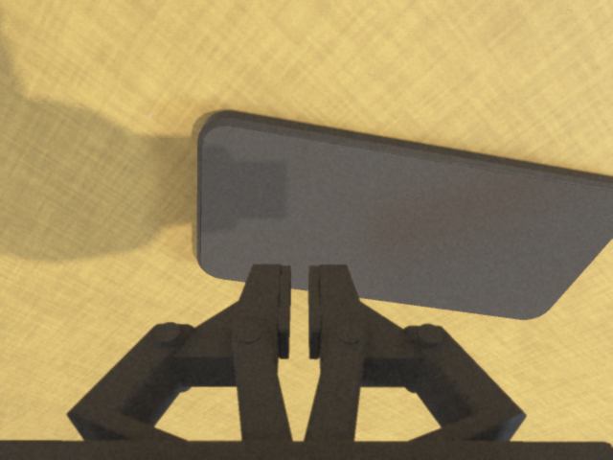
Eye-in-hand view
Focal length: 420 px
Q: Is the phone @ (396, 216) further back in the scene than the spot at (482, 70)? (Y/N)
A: Y
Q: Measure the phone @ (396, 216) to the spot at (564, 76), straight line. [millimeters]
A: I get 67 millimeters.
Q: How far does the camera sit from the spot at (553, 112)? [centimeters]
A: 13.5 centimeters or so.
